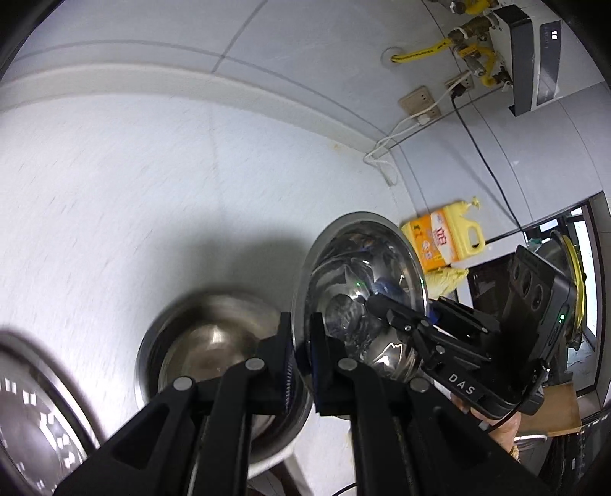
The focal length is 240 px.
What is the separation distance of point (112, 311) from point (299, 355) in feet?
0.673

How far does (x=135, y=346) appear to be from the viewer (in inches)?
7.22

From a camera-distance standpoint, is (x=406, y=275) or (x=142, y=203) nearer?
(x=406, y=275)

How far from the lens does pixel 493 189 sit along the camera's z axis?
1.476 feet

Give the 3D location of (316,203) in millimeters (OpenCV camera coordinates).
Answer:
(25, -99, 425)

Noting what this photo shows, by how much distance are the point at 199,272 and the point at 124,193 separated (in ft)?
0.449

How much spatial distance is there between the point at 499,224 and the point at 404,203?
0.989 ft

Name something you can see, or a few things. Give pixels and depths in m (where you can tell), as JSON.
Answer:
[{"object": "yellow detergent bottle", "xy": [445, 239], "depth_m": 0.524}, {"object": "yellow hose", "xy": [420, 55]}, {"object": "yellow cloth", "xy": [447, 277], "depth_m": 0.529}, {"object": "flat steel plate", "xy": [34, 416]}]

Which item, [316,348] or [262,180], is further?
[262,180]

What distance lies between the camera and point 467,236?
0.493 m

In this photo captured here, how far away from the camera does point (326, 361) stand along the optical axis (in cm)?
8.4

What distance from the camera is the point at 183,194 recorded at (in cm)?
26.4

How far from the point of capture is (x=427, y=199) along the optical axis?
0.608 metres

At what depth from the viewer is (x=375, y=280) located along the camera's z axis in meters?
0.186

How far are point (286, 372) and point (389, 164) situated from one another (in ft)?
2.421

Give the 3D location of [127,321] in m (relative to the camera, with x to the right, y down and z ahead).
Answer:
(-0.180, 0.066, 0.185)

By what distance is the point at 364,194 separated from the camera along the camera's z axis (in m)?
0.564

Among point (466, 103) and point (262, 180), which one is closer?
point (262, 180)
